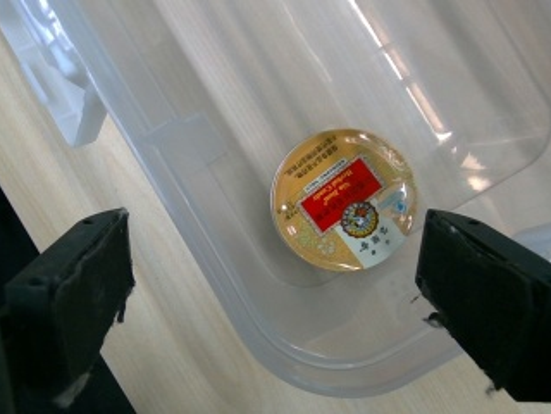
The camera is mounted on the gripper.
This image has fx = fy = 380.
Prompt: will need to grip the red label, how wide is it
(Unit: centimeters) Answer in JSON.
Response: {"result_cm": 1.5}

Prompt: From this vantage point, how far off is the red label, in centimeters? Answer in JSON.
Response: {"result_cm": 18.0}

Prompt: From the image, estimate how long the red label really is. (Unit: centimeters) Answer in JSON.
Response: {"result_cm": 3.7}

